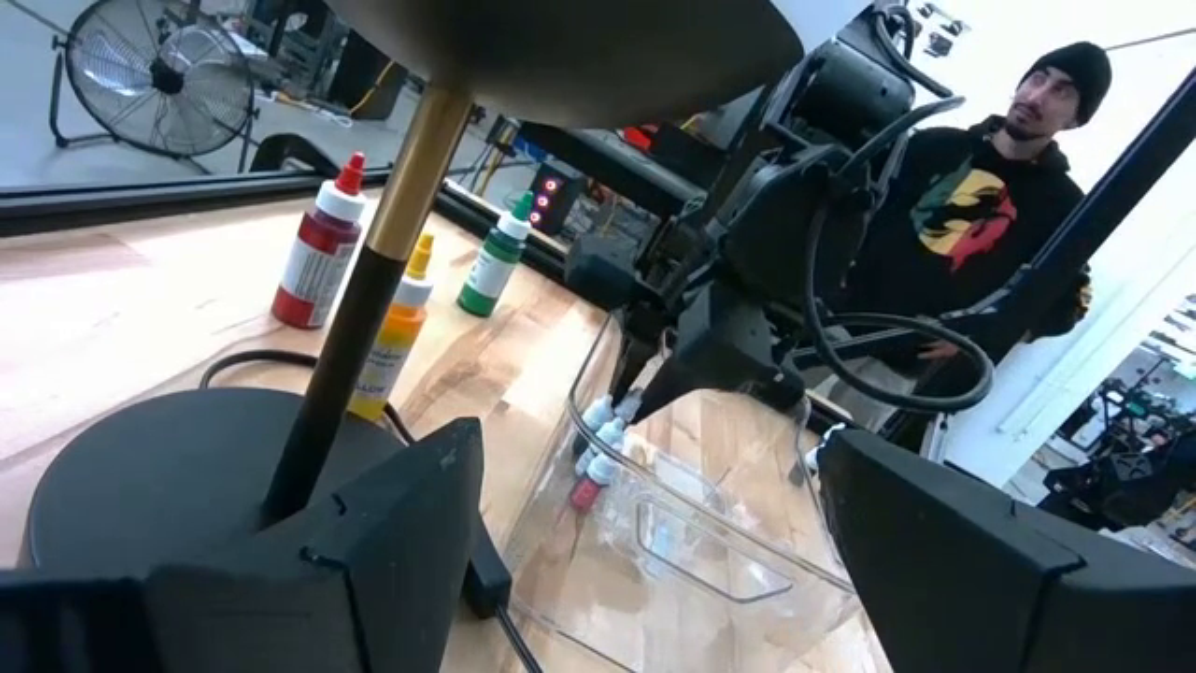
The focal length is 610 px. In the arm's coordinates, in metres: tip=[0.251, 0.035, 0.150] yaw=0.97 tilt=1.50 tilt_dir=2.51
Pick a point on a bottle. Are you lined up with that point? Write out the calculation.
Bottle: pixel (329, 230)
Where the gripper would land if lowered vertically: below the image
Error right in the image ≈ -0.152 m
Error up in the image ≈ 0.294 m
Image right, in the arm's axes = (cos(yaw), sin(yaw)) = (cos(0.97), sin(0.97)) = (0.565, 0.825)
Image up, in the arm's axes = (-sin(yaw), cos(yaw)) = (-0.825, 0.565)
Move = error right × image right + error up × image up = -0.152 × (0.565, 0.825) + 0.294 × (-0.825, 0.565) = (-0.328, 0.041) m
Goal = tip + move = (0.251, 0.035) + (-0.328, 0.041) = (-0.077, 0.076) m
Distance to move = √((-0.328)² + 0.041²) = 0.331 m
Lined up (within 0.02 m)? 0.331 ≥ 0.02, so no
